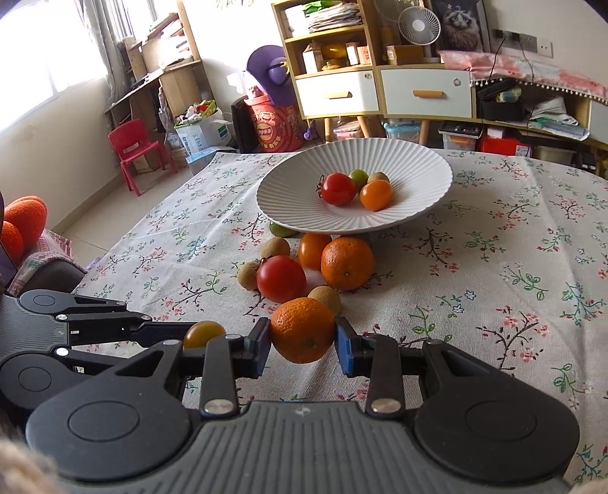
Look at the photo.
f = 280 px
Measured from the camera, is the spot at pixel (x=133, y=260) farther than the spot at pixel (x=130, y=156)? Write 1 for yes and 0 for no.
0

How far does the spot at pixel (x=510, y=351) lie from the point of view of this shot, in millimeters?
~141 mm

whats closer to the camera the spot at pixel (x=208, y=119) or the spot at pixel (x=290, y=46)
The spot at pixel (x=290, y=46)

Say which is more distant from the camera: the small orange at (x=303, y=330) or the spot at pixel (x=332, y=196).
The spot at pixel (x=332, y=196)

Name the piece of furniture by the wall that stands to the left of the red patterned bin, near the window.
A small red chair.

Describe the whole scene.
A dark robotic gripper reaches over a cloth-covered table in a bright, lived-in room. Small round fruits and vegetables in orange, red, green and brown sit on the table and on a pale plate. Behind the table are shelves, drawers, a fan, a small chair and various stored items.

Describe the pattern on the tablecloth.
It has scattered sprigs of small flowers, leaves and branches on a pale background.

